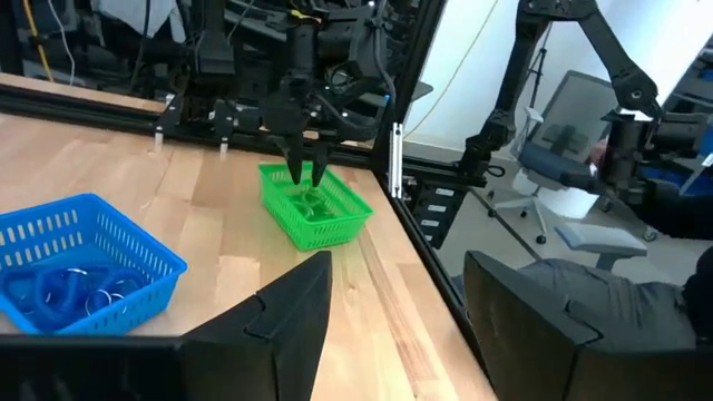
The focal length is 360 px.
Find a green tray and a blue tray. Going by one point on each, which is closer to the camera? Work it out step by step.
Green tray: pixel (339, 219), depth ≈ 48.3 cm
Blue tray: pixel (123, 279), depth ≈ 35.4 cm
Compare the depths: 35.4 < 48.3
Closer to the camera: blue tray
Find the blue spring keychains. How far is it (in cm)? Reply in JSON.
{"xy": [50, 292], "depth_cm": 32.2}
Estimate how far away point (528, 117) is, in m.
3.012
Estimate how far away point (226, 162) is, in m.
0.654
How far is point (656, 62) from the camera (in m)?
2.582
